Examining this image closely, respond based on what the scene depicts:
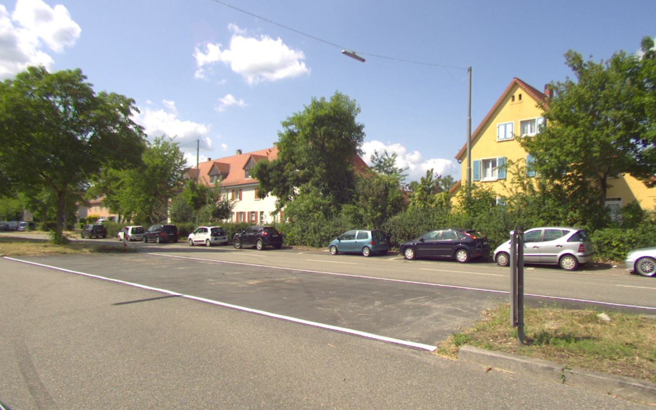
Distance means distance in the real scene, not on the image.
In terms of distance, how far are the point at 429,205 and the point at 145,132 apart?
18.7 meters

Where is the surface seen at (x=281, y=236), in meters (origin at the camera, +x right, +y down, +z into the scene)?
(-3.23, 2.16, 29.78)

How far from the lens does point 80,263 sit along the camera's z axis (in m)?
16.3

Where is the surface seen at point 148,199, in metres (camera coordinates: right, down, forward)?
(-18.61, -0.51, 44.53)

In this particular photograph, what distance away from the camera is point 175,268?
1405cm

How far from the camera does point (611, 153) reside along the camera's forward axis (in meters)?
17.6

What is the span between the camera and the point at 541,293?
892cm

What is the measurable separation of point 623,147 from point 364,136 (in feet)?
47.2

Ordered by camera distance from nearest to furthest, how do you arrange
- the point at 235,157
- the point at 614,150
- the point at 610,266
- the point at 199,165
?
the point at 610,266 < the point at 614,150 < the point at 235,157 < the point at 199,165

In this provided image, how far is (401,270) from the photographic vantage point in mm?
14279

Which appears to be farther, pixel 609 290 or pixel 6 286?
pixel 6 286

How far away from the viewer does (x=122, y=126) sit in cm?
2417

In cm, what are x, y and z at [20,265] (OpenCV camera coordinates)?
(-1085, 210, 1525)

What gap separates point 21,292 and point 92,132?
16.4m

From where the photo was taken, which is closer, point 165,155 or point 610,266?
point 610,266

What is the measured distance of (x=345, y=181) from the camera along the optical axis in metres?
28.3

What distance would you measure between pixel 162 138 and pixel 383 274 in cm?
4178

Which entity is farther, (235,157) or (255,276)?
(235,157)

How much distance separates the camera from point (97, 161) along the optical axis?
77.8 feet

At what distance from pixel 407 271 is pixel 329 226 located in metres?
13.3

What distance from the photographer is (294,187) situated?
30842mm

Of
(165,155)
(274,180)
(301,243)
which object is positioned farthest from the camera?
(165,155)

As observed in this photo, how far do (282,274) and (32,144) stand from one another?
18.7 m
